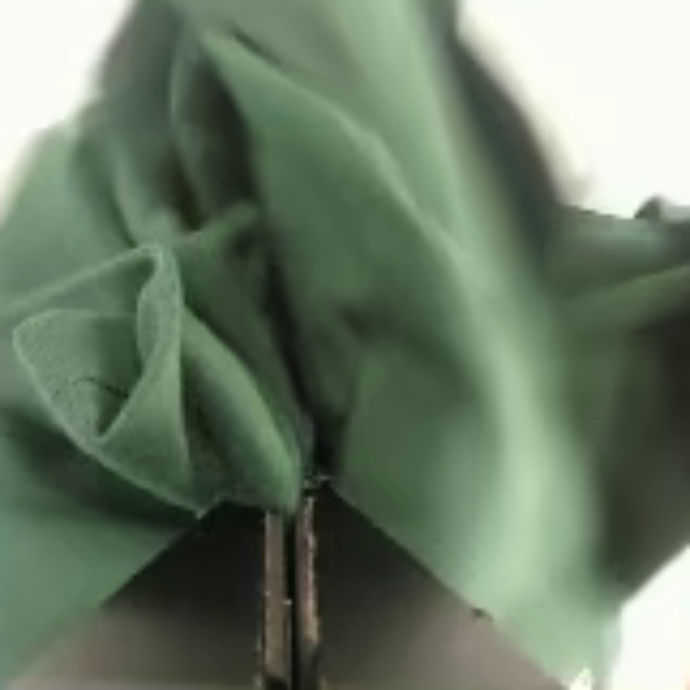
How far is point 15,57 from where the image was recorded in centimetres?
27.0

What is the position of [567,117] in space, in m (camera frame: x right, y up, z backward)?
(0.119, 0.121, -0.555)

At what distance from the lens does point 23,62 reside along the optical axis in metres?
0.27

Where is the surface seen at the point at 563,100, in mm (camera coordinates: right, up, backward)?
(115, 129, -548)

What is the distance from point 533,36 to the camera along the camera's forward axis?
1.651ft

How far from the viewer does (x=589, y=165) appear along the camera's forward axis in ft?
1.92

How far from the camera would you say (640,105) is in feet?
2.06

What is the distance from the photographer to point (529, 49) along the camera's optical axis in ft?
1.67

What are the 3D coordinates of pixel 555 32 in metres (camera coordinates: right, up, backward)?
(0.105, 0.157, -0.520)

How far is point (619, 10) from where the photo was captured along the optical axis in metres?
0.58

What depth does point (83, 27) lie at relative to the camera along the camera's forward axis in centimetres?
28.4

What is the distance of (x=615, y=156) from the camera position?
610 millimetres

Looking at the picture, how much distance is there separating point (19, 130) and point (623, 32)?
417 mm
